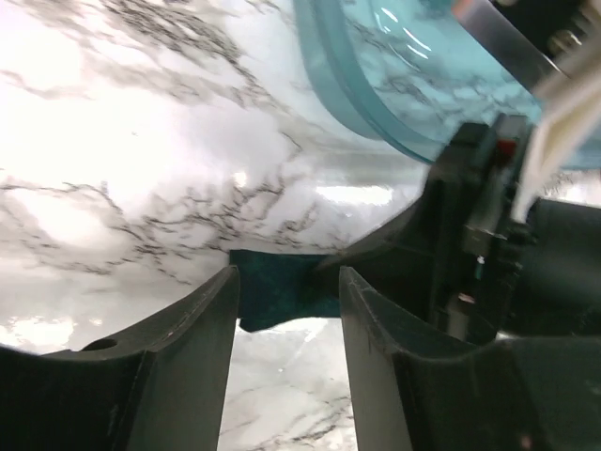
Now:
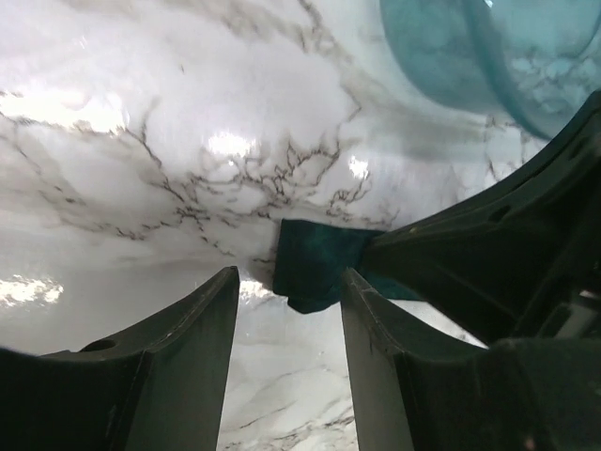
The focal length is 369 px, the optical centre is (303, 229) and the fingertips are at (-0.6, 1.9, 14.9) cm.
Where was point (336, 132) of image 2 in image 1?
[278, 171]
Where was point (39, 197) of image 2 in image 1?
[21, 245]
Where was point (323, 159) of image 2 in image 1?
[269, 195]
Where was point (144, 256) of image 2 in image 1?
[109, 288]
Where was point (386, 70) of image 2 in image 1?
[323, 114]
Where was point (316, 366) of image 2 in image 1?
[279, 383]
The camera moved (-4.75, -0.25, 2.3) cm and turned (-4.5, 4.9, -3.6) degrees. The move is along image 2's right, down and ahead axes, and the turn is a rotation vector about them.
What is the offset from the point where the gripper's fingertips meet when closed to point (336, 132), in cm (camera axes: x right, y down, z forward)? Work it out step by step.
In image 1: (278, 171)
Lens distortion: small
Corrected for the turn = (278, 171) rotated by (4.5, -4.9, 3.6) degrees = (250, 138)
Disparity in x = 250 - 336 = -86 px
Pixels from centre = 250 - 303 = -53 px
Depth = (focal length * move right - pixels from centre * move ahead) / disparity = (369 * (-4.75) - (-53) * 2.3) / (-86) = (-1752.75 - (-121.9)) / (-86) = -1630.85 / (-86) = 19.0 cm
Right of the camera = (x - centre x) * depth / focal length = (336 - 303) * 19.0 / 369 = 1.7 cm
Down from the camera = (y - centre y) * depth / focal length = (132 - 229) * 19.0 / 369 = -5.0 cm
From the fingertips = (right, down, depth) - fingertips = (1.7, -5.0, 19.0) - (-0.6, 1.9, 14.9) = (2.3, -6.9, 4.1) cm
Between the fingers? no
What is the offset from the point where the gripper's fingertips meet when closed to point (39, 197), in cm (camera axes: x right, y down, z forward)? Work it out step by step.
In image 1: (21, 245)
Lens distortion: small
Corrected for the turn = (21, 245) rotated by (4.5, -4.9, 3.6) degrees = (-33, 196)
Disparity in x = -33 - 39 = -72 px
Pixels from centre = -33 - 303 = -336 px
Depth = (focal length * move right - pixels from centre * move ahead) / disparity = (369 * (-4.75) - (-336) * 2.3) / (-72) = (-1752.75 - (-772.8)) / (-72) = -979.95 / (-72) = 13.6 cm
Right of the camera = (x - centre x) * depth / focal length = (39 - 303) * 13.6 / 369 = -9.7 cm
Down from the camera = (y - centre y) * depth / focal length = (197 - 229) * 13.6 / 369 = -1.2 cm
From the fingertips = (right, down, depth) - fingertips = (-9.7, -1.2, 13.6) - (-0.6, 1.9, 14.9) = (-9.1, -3.1, -1.3) cm
Between the fingers? no
